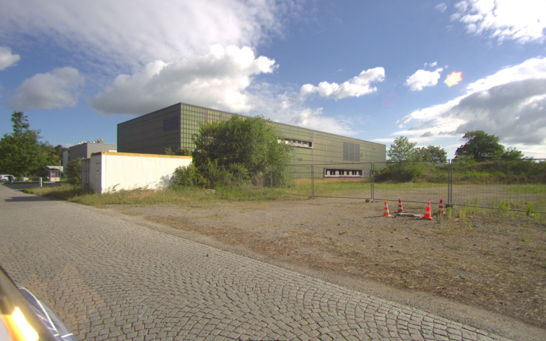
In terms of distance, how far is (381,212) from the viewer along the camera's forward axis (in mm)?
10275

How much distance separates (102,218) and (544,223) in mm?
13255

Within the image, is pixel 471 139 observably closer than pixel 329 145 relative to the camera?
No

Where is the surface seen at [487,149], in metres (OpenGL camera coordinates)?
(54.86, 4.96, -71.24)

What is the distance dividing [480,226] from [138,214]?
10.8 m

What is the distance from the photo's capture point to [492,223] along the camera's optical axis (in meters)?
7.88

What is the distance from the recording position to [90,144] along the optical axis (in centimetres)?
6619

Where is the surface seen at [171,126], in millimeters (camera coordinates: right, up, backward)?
(-13017, 5524, -37852)

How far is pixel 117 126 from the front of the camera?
51.8 m

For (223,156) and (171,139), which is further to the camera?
(171,139)

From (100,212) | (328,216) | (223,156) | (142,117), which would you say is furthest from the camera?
(142,117)

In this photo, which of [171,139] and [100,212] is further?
[171,139]

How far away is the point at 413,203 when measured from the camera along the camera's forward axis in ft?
42.6

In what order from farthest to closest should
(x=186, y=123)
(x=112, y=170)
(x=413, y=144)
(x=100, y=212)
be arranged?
(x=413, y=144) → (x=186, y=123) → (x=112, y=170) → (x=100, y=212)

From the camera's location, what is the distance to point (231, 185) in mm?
22003

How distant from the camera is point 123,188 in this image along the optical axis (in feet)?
58.4

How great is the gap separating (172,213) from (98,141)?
7904cm

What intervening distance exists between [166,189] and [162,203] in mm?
5999

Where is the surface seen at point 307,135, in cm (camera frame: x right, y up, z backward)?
(759, 659, -5589)

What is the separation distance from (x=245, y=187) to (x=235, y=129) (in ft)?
21.9

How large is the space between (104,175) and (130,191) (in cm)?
221

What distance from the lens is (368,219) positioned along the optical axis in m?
8.88

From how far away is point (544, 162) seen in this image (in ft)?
167
